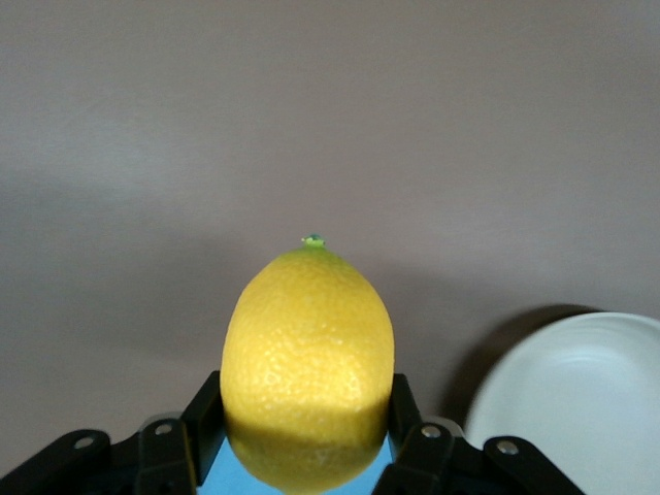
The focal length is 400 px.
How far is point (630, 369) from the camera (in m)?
0.286
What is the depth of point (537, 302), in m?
0.292
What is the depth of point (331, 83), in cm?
27.4
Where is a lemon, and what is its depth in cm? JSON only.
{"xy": [307, 366], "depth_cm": 11.1}
